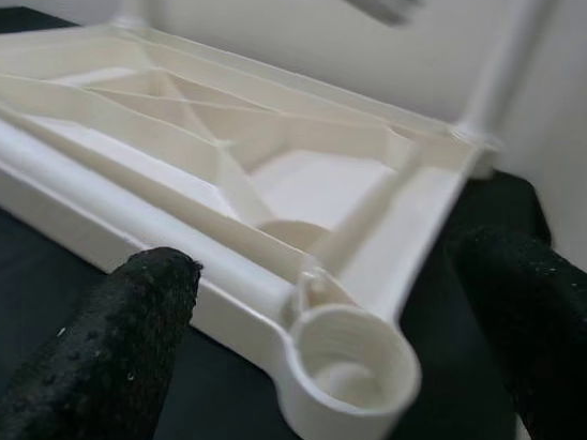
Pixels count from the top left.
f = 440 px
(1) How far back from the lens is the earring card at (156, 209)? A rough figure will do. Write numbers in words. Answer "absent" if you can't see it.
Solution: absent
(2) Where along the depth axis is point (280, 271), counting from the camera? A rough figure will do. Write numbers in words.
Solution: Twenty-two centimetres.
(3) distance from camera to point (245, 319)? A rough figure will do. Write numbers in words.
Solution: Twenty-one centimetres.
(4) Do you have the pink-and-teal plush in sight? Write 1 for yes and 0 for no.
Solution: 0
